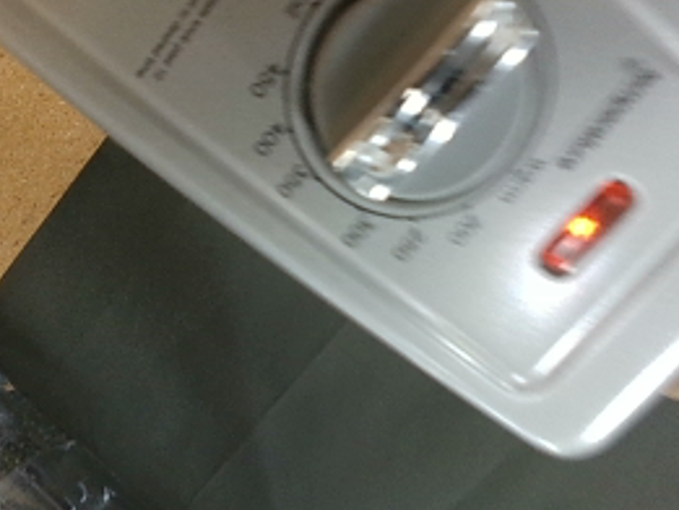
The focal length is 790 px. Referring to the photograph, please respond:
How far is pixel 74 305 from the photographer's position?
0.534 meters

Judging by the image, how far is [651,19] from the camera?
0.127 metres

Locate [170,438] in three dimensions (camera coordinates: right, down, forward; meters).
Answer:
(-0.113, 0.123, 0.538)

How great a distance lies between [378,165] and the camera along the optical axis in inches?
4.49

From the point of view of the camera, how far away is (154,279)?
20.37 inches

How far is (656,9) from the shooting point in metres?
0.127

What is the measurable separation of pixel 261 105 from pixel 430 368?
5.7 centimetres

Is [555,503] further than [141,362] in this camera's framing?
No

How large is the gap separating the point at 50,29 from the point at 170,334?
1.329 ft

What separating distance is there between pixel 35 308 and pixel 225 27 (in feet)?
1.503

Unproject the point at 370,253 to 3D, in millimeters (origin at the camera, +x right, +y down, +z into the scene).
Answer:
(5, 0, 139)

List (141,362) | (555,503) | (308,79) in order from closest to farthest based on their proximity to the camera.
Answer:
(308,79), (555,503), (141,362)

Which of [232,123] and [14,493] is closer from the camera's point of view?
[232,123]

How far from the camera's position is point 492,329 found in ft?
0.473

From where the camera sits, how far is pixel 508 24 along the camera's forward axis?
109 millimetres

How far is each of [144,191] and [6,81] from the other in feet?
0.487

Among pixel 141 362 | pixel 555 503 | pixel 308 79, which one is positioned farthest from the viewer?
pixel 141 362

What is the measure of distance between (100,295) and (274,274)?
0.123 meters

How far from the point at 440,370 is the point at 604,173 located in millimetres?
45

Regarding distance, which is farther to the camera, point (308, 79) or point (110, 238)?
point (110, 238)

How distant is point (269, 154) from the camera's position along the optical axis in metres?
0.134

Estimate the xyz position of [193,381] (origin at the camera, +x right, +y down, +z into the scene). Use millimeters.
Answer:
(-96, 83, 525)

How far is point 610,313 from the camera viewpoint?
0.474 ft
